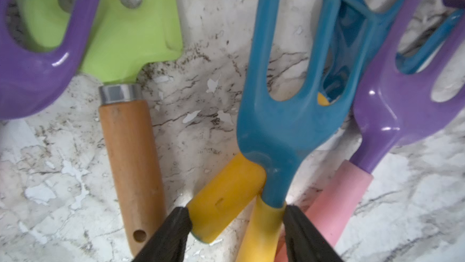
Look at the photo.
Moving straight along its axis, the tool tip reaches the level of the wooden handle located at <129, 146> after 0.4 inches.
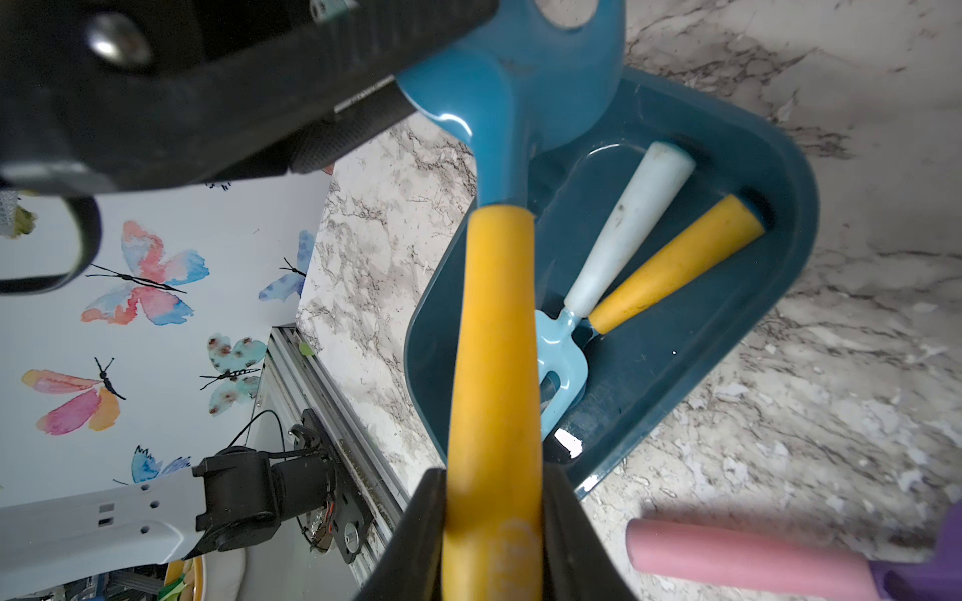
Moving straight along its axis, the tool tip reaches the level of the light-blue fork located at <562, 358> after 5.0 inches.
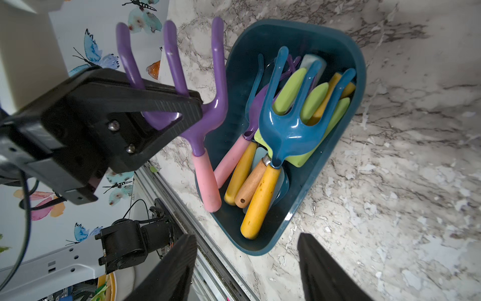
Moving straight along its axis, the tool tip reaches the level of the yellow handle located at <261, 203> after 3.7 inches.
